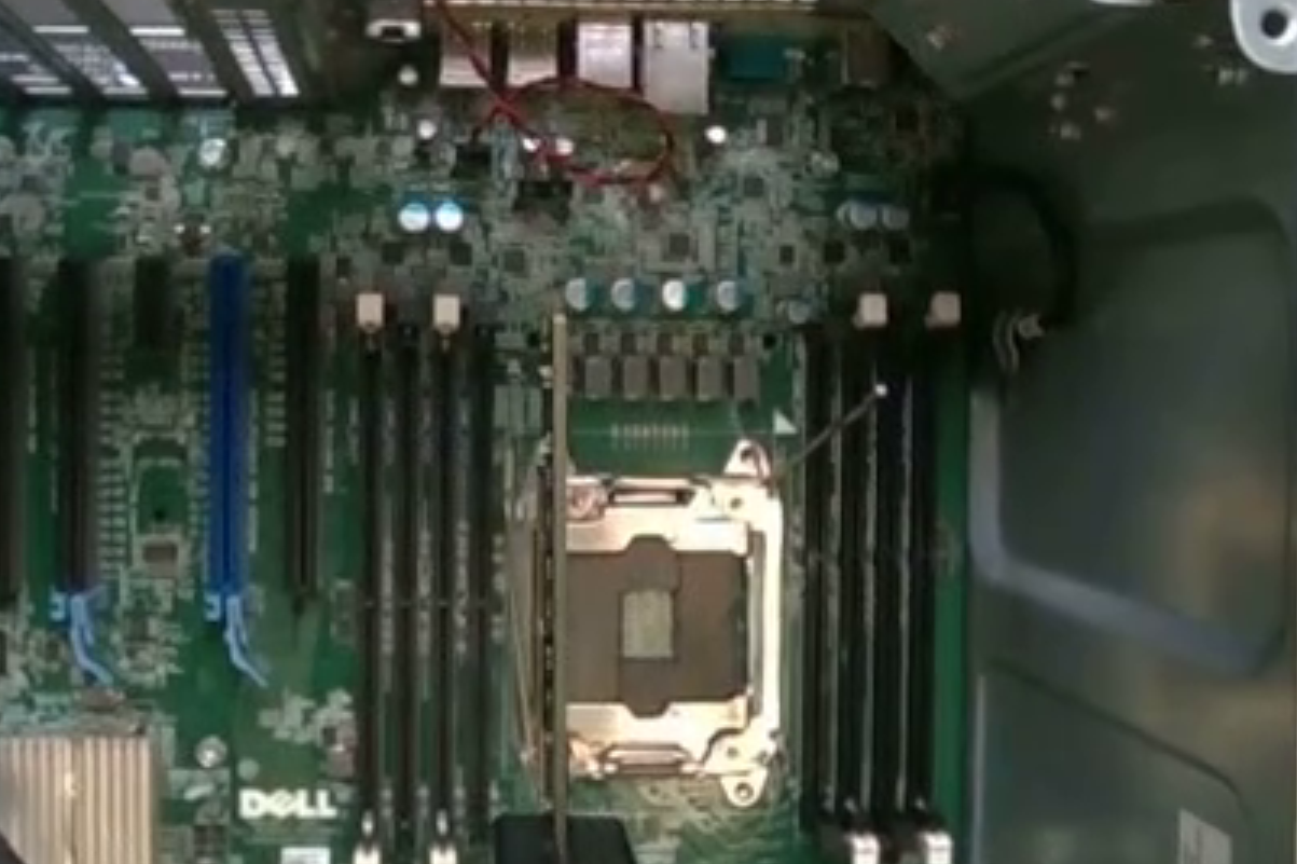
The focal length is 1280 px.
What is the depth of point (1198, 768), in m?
0.251
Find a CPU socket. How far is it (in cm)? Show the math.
Position in the image: (674, 558)
Edge pixels: (669, 480), (669, 775)
Size in the image = 775 - 480 = 295 px
Physical size ≈ 8.2 cm
Distance = focal length * physical size / size in the image = 1280 * 8.2 / 295 = 35.6 cm
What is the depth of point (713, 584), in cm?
35.7
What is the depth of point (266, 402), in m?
0.353
